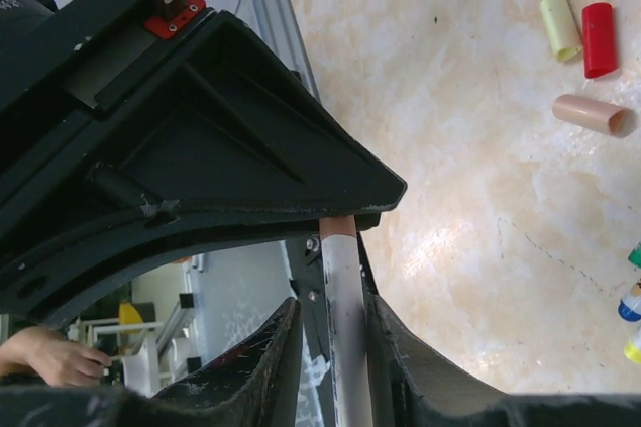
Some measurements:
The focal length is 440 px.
Is the loose caps near 589,113 right of the gripper or left of it?
right
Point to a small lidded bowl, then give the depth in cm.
not in the image
